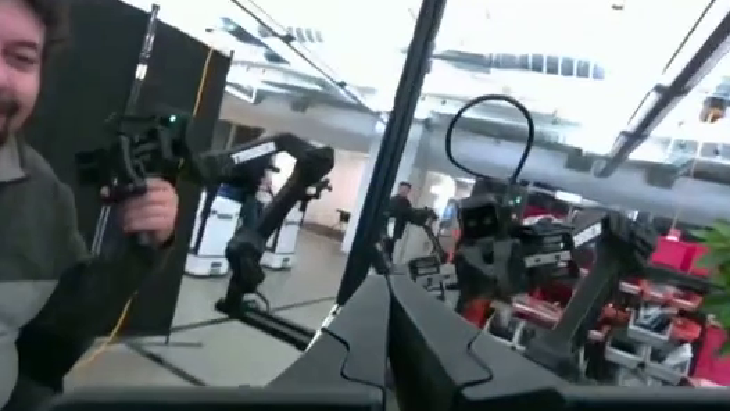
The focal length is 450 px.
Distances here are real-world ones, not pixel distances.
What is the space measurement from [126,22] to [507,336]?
227.3 centimetres

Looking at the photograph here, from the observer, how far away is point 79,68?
1.811 m

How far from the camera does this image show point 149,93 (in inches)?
81.48

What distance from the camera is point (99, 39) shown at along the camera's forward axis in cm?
185.0

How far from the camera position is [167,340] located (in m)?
2.435

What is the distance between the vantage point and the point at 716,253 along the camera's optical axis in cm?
51.9

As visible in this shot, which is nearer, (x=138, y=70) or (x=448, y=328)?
(x=448, y=328)

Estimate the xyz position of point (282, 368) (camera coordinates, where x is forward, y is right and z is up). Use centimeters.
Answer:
(251.4, -47.4, -93.2)

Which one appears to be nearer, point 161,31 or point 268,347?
point 161,31

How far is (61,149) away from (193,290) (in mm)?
1852

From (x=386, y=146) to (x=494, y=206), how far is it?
0.299m

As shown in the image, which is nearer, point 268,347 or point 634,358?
point 634,358

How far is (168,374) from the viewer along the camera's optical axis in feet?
6.834

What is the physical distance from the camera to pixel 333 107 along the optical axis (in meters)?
4.732

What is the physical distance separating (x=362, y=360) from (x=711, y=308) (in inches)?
23.99

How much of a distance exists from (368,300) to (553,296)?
2.270m

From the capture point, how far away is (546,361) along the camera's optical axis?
2.324 feet

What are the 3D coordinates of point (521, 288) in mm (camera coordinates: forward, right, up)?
(501, 171, -91)

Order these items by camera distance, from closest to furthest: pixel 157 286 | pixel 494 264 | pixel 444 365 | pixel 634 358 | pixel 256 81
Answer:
pixel 444 365, pixel 494 264, pixel 634 358, pixel 157 286, pixel 256 81

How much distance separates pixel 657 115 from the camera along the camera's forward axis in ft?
10.106

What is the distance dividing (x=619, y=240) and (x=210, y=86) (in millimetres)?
2114

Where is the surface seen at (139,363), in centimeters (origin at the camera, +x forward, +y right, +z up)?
(210.7, -110.5, -77.1)

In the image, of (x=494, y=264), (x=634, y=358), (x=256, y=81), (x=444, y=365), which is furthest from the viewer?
(x=256, y=81)
